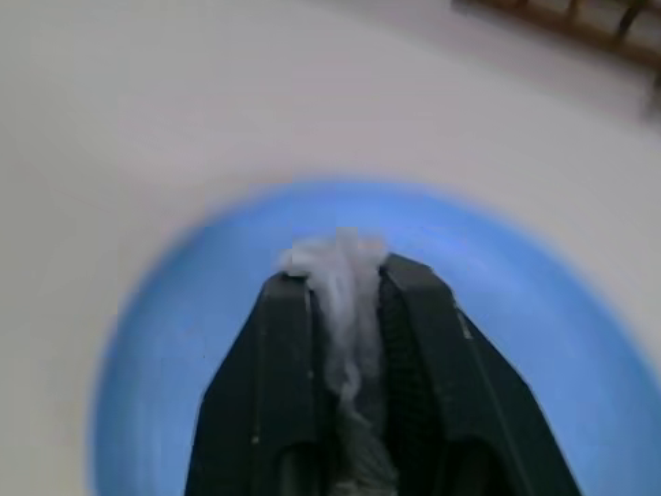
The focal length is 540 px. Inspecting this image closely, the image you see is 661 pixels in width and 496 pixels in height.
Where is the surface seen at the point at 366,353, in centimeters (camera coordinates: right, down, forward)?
(0.5, 1.5, 7.8)

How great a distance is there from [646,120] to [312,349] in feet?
1.24

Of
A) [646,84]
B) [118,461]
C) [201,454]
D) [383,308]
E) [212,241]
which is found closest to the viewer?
[201,454]

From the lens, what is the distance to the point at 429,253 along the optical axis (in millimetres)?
244

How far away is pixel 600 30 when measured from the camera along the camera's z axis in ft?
1.37

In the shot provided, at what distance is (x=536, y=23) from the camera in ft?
1.41

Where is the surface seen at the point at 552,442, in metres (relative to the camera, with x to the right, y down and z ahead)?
(0.025, 0.022, 0.063)

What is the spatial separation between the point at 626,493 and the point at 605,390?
1.49 inches

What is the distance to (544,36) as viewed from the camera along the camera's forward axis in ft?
1.39

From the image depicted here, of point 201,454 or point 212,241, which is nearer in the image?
point 201,454

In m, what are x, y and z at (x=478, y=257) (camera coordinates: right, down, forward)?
(0.065, 0.004, 0.245)

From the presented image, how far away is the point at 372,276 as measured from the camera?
0.09 meters

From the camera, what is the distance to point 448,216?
0.25 m

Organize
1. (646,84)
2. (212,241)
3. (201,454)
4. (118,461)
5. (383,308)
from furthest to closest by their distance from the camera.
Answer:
(646,84) → (212,241) → (118,461) → (383,308) → (201,454)

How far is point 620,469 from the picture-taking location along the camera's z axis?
195mm

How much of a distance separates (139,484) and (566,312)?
177mm

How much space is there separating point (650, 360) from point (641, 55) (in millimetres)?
290

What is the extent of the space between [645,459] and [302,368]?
183mm

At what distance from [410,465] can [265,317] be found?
0.084 feet

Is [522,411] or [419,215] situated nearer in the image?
[522,411]

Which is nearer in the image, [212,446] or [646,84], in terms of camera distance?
[212,446]

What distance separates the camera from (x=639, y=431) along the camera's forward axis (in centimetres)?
20.2

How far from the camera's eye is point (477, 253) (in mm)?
245
